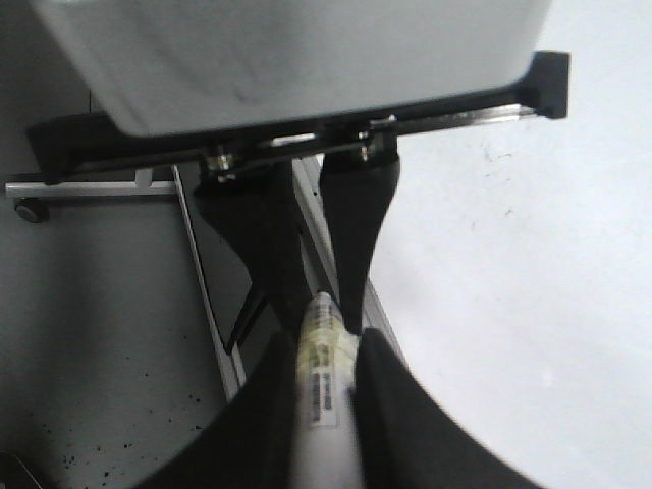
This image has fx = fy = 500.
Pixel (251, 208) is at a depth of 15 centimeters.
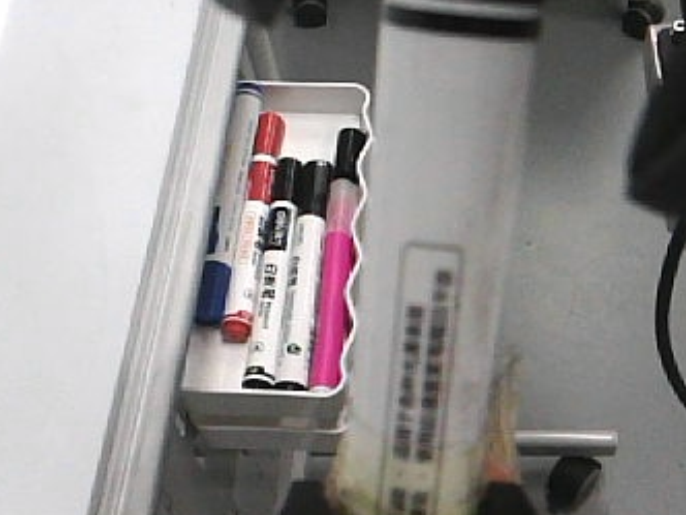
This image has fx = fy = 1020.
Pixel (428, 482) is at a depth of 10 centimeters.
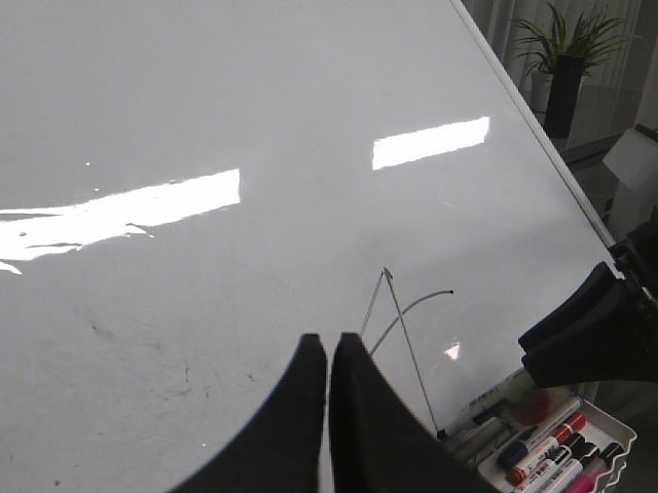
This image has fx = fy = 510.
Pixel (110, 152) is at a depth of 32 centimeters.
